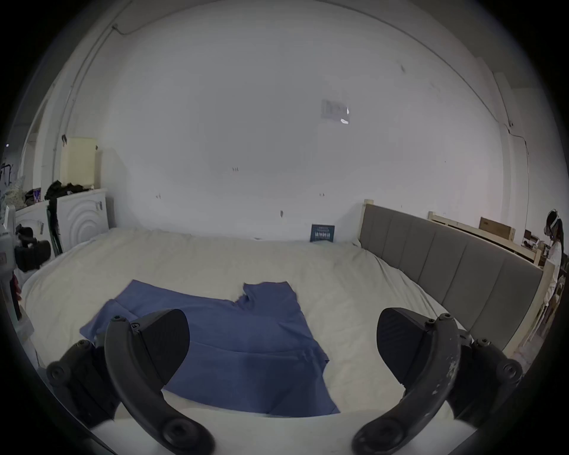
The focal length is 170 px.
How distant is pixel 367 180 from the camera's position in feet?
3.741

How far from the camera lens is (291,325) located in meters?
0.409

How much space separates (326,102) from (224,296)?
4.372 feet

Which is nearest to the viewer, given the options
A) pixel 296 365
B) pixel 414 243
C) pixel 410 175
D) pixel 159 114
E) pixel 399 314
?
pixel 399 314

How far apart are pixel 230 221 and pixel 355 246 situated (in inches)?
35.03

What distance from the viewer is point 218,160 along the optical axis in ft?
3.397

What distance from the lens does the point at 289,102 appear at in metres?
0.962

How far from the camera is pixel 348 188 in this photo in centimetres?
114.8

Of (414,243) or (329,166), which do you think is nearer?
(414,243)

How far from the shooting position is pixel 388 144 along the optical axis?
1073 millimetres

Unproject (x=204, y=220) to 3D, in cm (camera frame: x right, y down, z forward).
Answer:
(-58.1, -5.3, 113.1)

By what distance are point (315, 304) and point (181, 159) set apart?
123.4 cm

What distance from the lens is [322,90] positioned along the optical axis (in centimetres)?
94.7

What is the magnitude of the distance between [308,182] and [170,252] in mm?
954

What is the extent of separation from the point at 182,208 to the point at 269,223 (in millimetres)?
666

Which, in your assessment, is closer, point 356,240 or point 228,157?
point 228,157

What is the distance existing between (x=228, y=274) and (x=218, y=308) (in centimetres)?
20.9

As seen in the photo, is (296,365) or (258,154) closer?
(296,365)

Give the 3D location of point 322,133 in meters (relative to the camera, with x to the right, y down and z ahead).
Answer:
(0.261, -0.659, 1.039)

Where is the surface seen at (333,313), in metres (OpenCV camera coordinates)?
(0.151, 0.264, 0.462)

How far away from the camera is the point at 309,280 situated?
25.41 inches

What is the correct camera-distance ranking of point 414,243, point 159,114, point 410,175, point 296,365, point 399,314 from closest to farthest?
point 399,314 → point 296,365 → point 414,243 → point 159,114 → point 410,175

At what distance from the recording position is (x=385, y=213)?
84.7 centimetres
